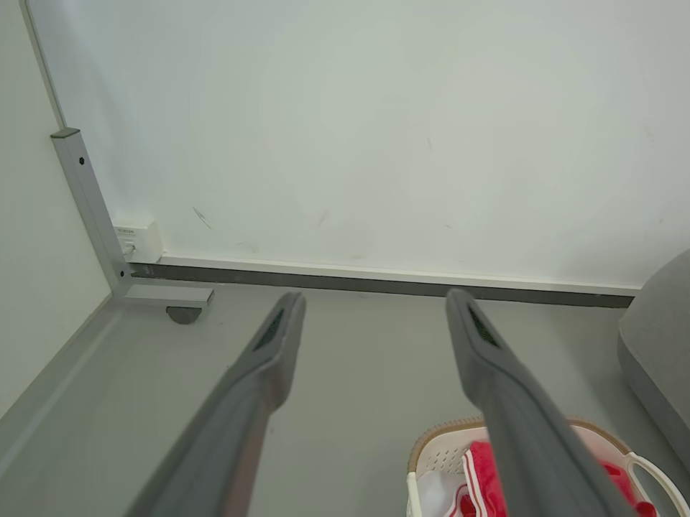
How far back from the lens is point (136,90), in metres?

roughly 0.656 m

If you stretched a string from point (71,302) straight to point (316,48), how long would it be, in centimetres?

roughly 59.2 cm

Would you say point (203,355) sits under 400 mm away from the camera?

no

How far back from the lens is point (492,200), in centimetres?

roughly 72.8 cm

